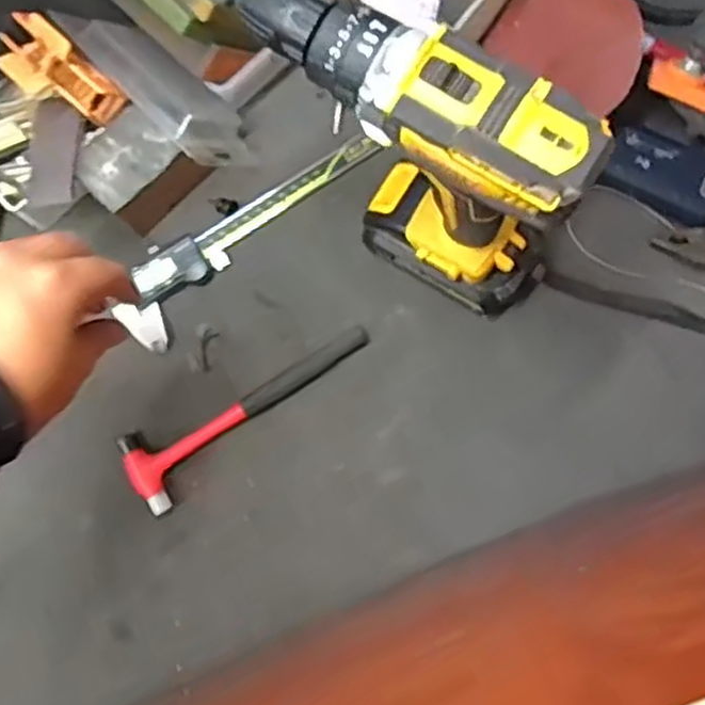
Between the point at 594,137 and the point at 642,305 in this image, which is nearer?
the point at 594,137

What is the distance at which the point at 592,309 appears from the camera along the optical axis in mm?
534

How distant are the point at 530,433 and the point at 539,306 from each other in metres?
0.086

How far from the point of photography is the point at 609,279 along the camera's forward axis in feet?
1.782

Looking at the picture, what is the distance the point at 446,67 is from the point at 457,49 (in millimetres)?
11

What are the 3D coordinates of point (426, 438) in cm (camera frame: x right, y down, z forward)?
(5.0, 5.7, 53.6)

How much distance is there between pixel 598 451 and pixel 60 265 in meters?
0.364

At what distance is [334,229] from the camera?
539mm

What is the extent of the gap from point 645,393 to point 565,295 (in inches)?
3.32

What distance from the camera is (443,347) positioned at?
537 mm

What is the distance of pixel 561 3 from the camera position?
0.510 metres

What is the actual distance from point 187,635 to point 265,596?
0.054 m

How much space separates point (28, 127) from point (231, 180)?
5.56 inches

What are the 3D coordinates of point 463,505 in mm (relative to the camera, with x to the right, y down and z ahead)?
(74, 100, 529)

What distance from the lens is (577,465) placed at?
531 mm

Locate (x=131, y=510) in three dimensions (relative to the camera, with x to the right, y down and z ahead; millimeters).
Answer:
(-144, 102, 526)

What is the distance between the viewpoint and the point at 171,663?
512 millimetres

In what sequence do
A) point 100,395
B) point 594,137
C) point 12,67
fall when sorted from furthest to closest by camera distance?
point 100,395
point 12,67
point 594,137

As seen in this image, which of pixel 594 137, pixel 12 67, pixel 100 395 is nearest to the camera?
pixel 594 137

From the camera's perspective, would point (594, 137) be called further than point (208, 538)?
No

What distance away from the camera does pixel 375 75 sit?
351mm

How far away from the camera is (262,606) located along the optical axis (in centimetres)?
52.0
